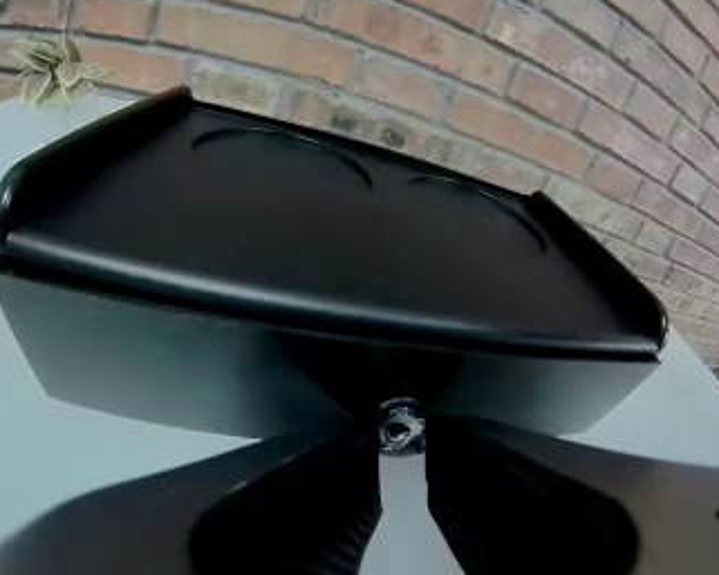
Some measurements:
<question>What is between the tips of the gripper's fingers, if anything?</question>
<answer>a shiny round knob</answer>
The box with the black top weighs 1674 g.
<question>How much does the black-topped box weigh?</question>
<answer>The black-topped box weighs 1674 g.</answer>
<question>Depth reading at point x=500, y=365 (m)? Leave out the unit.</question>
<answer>0.112</answer>
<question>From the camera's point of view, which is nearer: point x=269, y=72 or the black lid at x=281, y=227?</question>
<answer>black lid at x=281, y=227</answer>
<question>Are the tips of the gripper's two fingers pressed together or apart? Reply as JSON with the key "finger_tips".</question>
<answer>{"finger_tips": "apart"}</answer>
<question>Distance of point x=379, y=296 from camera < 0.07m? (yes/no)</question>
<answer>no</answer>
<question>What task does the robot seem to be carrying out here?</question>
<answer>It seems to be opening or closing a drawer by its knob.</answer>
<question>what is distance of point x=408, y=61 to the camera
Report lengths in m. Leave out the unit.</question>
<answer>0.318</answer>
